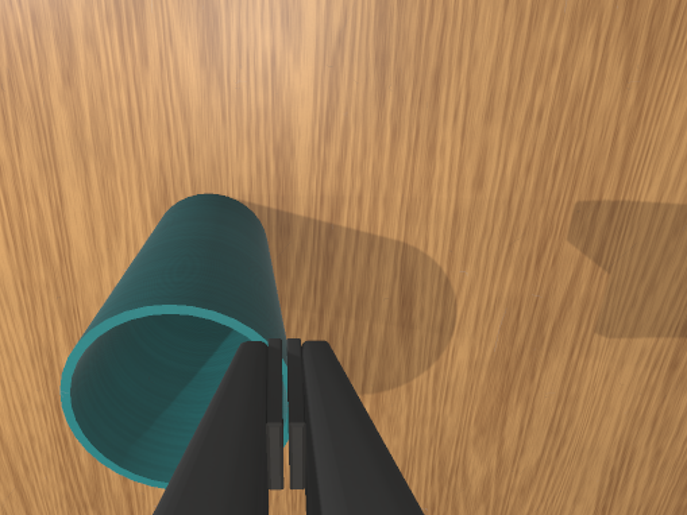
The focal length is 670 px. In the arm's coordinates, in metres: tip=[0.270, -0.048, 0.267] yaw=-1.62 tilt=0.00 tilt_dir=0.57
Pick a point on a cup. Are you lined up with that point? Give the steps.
Cup: at (172, 357)
Spot straight below the gripper: (281, 116)
Gap right in the image ≈ -0.044 m
Gap up in the image ≈ -0.080 m
Image right, in the arm's axes = (cos(yaw), sin(yaw)) = (cos(-1.62), sin(-1.62)) = (-0.049, -0.999)
Image up, in the arm's axes = (-sin(yaw), cos(yaw)) = (0.999, -0.049)
Move = gap right × image right + gap up × image up = -0.044 × (-0.049, -0.999) + (-0.080) × (0.999, -0.049) = (-0.078, 0.048) m
Target = tip + move = (0.270, -0.048) + (-0.078, 0.048) = (0.192, 0.000) m
Length of the move = √((-0.078)² + 0.048²) = 0.092 m
Lined up (within 0.02 m)? 0.092 ≥ 0.02, so no
